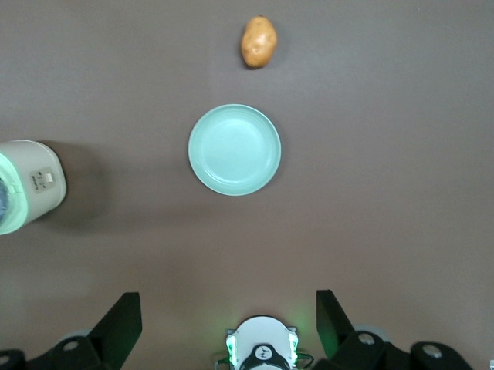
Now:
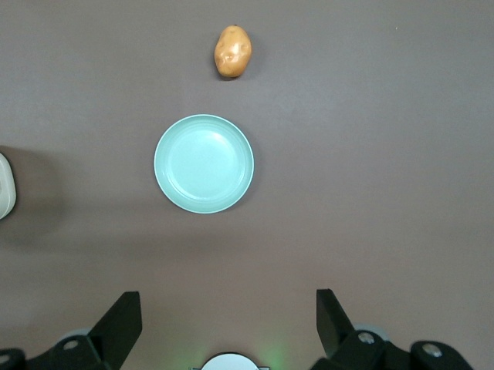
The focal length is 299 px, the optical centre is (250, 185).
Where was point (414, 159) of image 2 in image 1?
[432, 137]
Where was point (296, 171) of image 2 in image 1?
[320, 153]
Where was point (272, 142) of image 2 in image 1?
[296, 127]
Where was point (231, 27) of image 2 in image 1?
[257, 18]
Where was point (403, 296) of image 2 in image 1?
[417, 263]
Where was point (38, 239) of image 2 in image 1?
[88, 222]
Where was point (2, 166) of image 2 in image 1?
[53, 159]
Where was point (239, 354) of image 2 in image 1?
[269, 317]
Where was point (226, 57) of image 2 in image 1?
[253, 49]
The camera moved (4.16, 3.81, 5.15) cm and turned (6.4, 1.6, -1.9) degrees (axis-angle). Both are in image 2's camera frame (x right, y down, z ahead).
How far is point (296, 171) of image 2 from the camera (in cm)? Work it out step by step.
Match in image 1: (320, 153)
Lens distortion: small
With the camera's turn undone = (320, 153) rotated by (-6.4, -1.6, 1.9) degrees = (311, 189)
Parallax in y = 189 − 171 = 18 px
Pixels from centre = 189 − 185 = 4 px
Depth = (focal length × move down − pixels from centre × move ahead) ÷ parallax = (299 × 3.81 − 4 × 5.15) ÷ 18 = (1139.19 − 20.6) ÷ 18 = 1118.59 ÷ 18 = 62.1 cm
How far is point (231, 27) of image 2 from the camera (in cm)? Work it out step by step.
Match in image 1: (257, 18)
Lens distortion: small
With the camera's turn undone = (257, 18) rotated by (-6.4, -1.6, 1.9) degrees = (253, 60)
Parallax in y = 60 − 27 = 33 px
Pixels from centre = 60 − 185 = -125 px
Depth = (focal length × move down − pixels from centre × move ahead) ÷ parallax = (299 × 3.81 − (-125) × 5.15) ÷ 33 = (1139.19 − (-643.75)) ÷ 33 = 1782.94 ÷ 33 = 54.0 cm
